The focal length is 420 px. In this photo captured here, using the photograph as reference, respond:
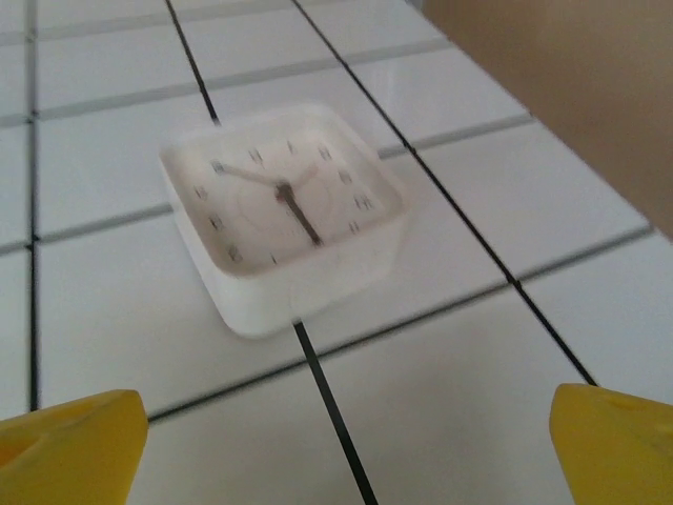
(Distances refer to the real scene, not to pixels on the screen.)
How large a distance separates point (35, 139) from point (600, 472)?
11.50 inches

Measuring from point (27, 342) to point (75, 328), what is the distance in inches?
0.69

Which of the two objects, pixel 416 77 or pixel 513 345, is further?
pixel 416 77

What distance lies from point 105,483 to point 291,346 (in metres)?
0.10

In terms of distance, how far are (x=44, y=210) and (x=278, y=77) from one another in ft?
0.55

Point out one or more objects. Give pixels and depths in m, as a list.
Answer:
- white clock [284, 210]: 0.183 m

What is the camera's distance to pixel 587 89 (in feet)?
0.92

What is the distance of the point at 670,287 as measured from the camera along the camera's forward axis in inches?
7.85

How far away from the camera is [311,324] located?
0.18 metres

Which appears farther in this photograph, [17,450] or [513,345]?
[513,345]

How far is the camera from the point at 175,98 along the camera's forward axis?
26.6 cm

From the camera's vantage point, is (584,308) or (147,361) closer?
(147,361)

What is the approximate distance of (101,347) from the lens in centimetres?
16.6

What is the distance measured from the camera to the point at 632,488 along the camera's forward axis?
68 millimetres

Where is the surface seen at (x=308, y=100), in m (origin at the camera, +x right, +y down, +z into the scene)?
(-0.018, -0.103, 0.274)

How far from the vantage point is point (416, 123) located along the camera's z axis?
0.26 meters

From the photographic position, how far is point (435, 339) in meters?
0.18

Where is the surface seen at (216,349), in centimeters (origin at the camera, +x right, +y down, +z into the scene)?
(-4.9, 3.8, 16.8)
